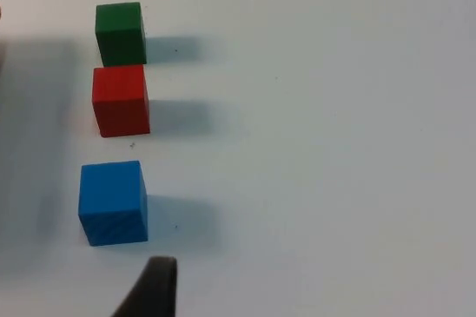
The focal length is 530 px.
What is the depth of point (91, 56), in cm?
61.7
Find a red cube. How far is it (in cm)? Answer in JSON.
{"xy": [120, 94], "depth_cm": 49.5}
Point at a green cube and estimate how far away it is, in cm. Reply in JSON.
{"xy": [120, 25], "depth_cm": 56.6}
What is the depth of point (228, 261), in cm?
42.9
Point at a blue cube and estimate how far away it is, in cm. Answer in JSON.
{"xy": [112, 198], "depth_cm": 41.6}
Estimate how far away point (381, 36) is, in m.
0.616
